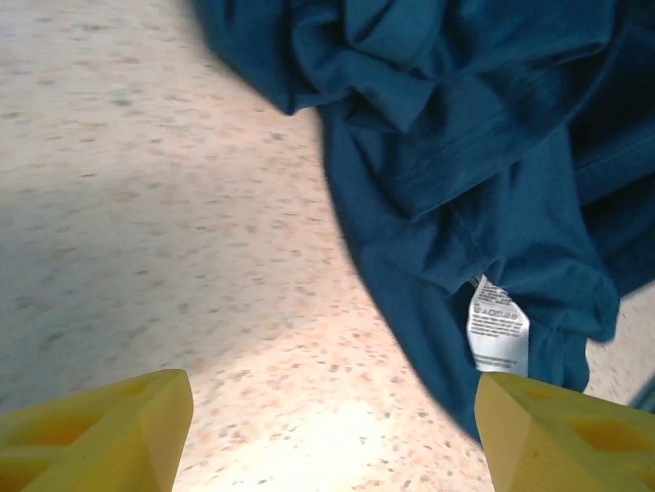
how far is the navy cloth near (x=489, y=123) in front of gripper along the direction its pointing Roughly 12.0 centimeters.
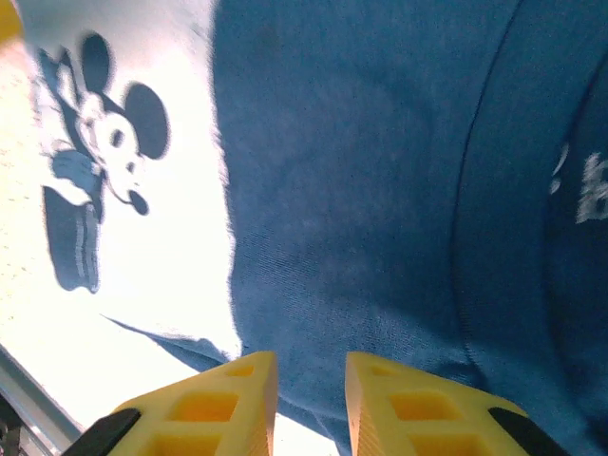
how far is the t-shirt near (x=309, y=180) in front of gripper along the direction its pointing Roughly 5.0 centimeters.
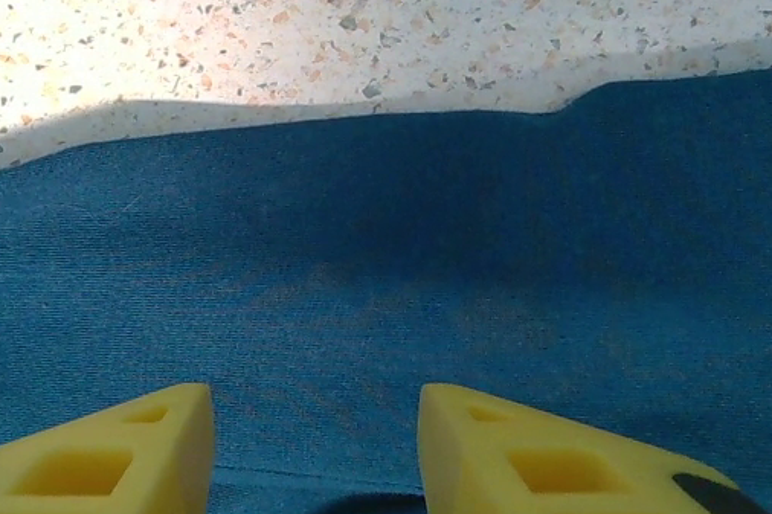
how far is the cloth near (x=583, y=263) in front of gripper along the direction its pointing Roughly 4.2 centimeters.
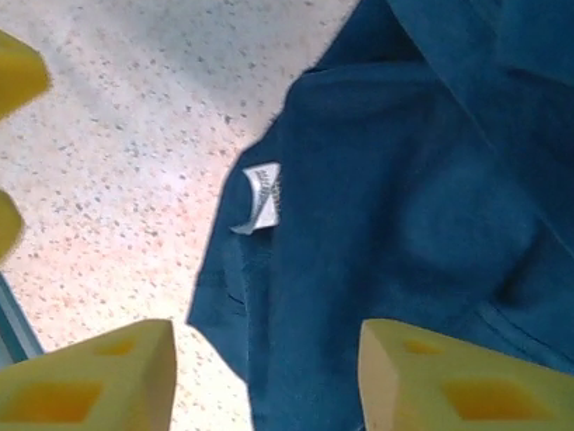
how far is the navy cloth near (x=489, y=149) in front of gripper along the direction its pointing Roughly 7.0 centimeters.
